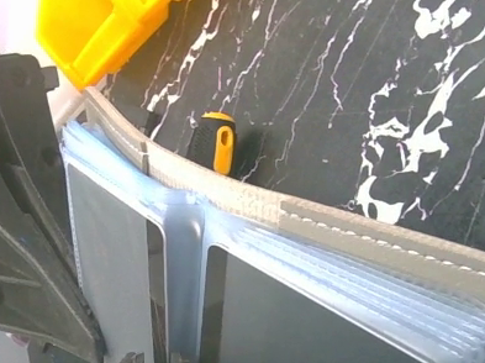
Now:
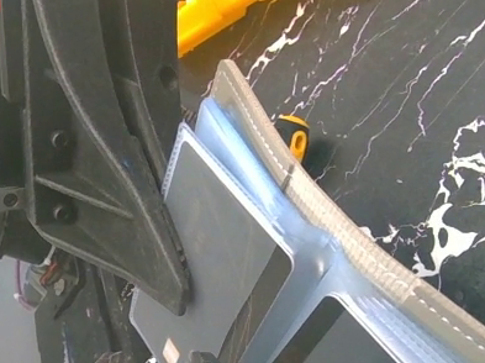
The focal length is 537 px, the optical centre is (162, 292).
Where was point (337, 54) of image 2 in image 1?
[253, 41]
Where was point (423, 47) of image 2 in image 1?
[328, 18]
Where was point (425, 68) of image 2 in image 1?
[332, 39]
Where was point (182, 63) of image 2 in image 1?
[120, 78]
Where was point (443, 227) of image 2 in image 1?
[371, 202]
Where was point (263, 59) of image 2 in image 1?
[189, 59]
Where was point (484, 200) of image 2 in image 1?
[405, 167]
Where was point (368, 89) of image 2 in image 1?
[284, 71]
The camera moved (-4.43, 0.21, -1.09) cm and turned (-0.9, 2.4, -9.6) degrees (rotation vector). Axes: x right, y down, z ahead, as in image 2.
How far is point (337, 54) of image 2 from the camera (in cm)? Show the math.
Same point in image 1: (253, 41)
Lens distortion: small
Without the rotation = (253, 41) rotated by (0.9, -2.4, 9.6) degrees = (272, 50)
Disparity in x = 272 - 337 = -65 px
Pixels from centre = 272 - 162 = 110 px
Depth = (focal length * move right - pixels from centre * move ahead) / disparity = (537 * (-4.43) - 110 * (-1.09)) / (-65) = (-2378.91 - (-119.9)) / (-65) = -2259.01 / (-65) = 34.8 cm
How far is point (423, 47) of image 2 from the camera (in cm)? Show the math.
Same point in image 1: (328, 18)
Lens distortion: small
Without the rotation = (328, 18) rotated by (0.9, -2.4, 9.6) degrees = (348, 41)
Disparity in x = 348 - 423 = -75 px
Pixels from centre = 348 - 162 = 186 px
Depth = (focal length * move right - pixels from centre * move ahead) / disparity = (537 * (-4.43) - 186 * (-1.09)) / (-75) = (-2378.91 - (-202.74)) / (-75) = -2176.17 / (-75) = 29.0 cm
